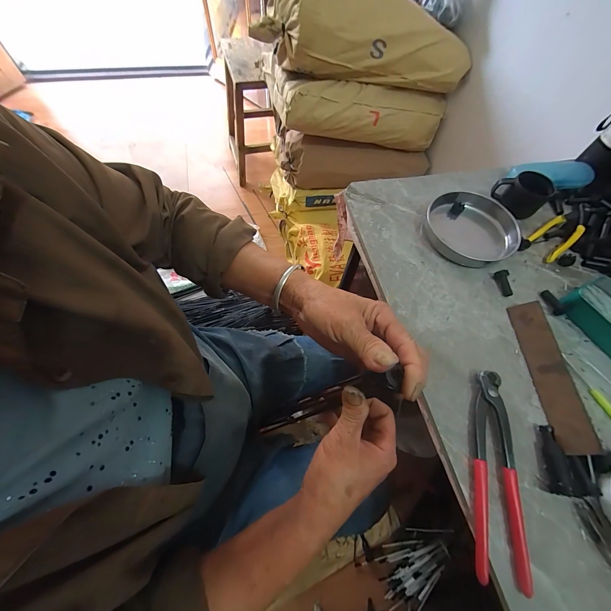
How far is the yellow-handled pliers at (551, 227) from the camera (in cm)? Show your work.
Edge pixels: (543, 261), (585, 227)
Real size across the view: about 9.0 cm
Size in the image = sqrt((585 - 543)^2 + (261 - 227)^2) = 54 px
Focal length: about 280 px
Distance from the camera = focal length * real size / size in the image = 280 * 9.0 / 54 = 46.7 cm
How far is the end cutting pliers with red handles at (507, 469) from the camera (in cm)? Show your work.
Edge pixels: (493, 372), (523, 594)
Real size across the view: about 24.0 cm
Size in the image = sqrt((523 - 493)^2 + (594 - 372)^2) = 224 px
Distance from the camera = focal length * real size / size in the image = 280 * 24.0 / 224 = 30.0 cm
